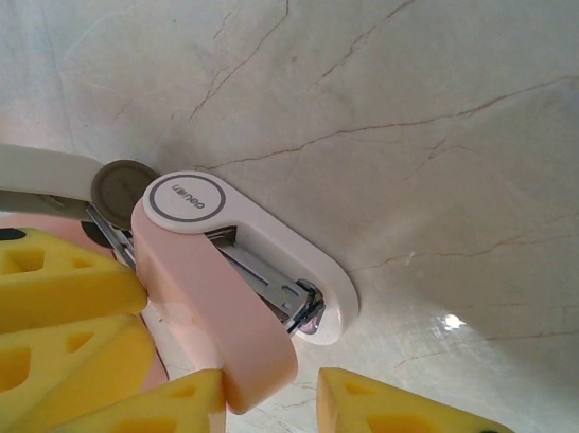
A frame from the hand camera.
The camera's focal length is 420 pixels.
Give me the depth of the grey disc at (126, 184).
[A] 14.0 cm
[B] 7.1 cm
[A] 14.0 cm
how far away is the stapler at (208, 301) from the camera in this shot
[A] 9.3 cm
[B] 13.0 cm
[A] 9.3 cm
From the camera's point of view, is the surface at (358, 102) or the round grey-and-white cap at (187, 202) farther away?
[A] the surface at (358, 102)
[B] the round grey-and-white cap at (187, 202)
[B] the round grey-and-white cap at (187, 202)
Checking: how far is the metal magazine at (269, 285) from my camera right now?
[A] 10.6 cm
[B] 6.7 cm
[C] 16.9 cm
[D] 26.8 cm
[A] 10.6 cm
Measured from the camera, is the surface at (270, 60) farther than the surface at (458, 121)?
[A] Yes
[B] No
[A] Yes
is the surface at (108, 310) behind the surface at (256, 348) depth-wise
[A] Yes
[B] No
[A] Yes
Between the stapler at (208, 301) and the grey disc at (126, 184), how far is it?
[A] 4.1 cm
[B] 6.7 cm
[B] 6.7 cm
which is nearer, the surface at (441, 400) or the surface at (145, 78)
[A] the surface at (145, 78)
[B] the surface at (441, 400)
[B] the surface at (441, 400)
